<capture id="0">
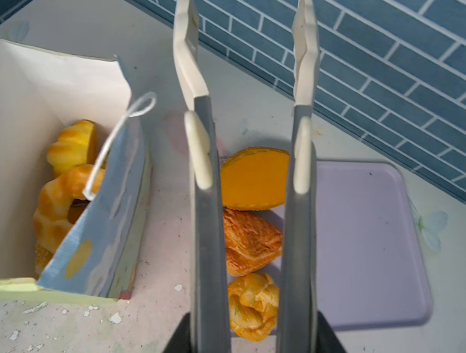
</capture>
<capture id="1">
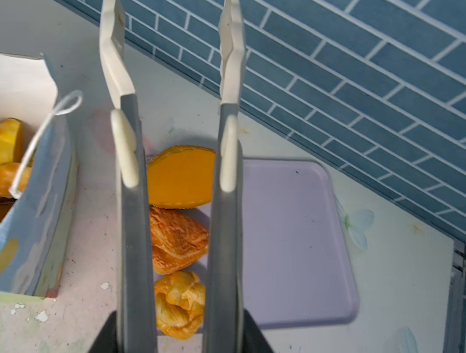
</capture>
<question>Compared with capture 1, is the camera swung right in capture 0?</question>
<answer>no</answer>
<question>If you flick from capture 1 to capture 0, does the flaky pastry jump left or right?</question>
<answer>right</answer>
